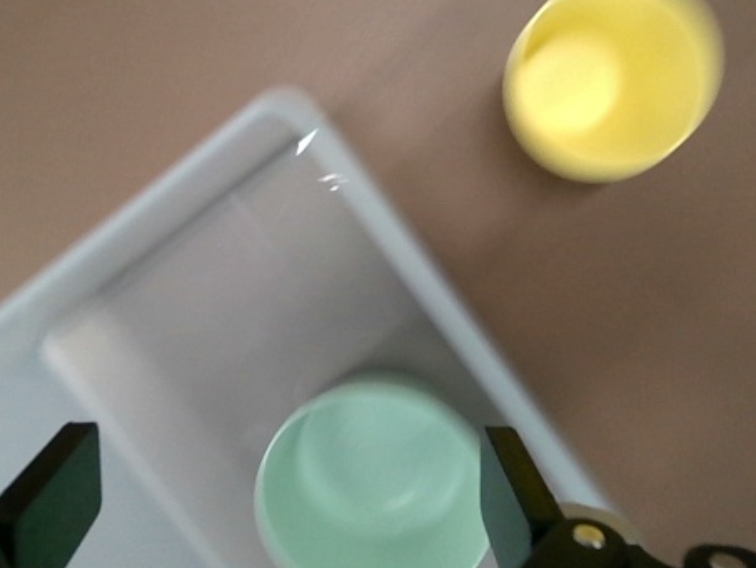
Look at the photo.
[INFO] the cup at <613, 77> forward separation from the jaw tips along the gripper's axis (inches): 6.7
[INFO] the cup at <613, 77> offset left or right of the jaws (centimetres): 15.1 to the right
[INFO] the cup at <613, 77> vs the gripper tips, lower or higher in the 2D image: higher
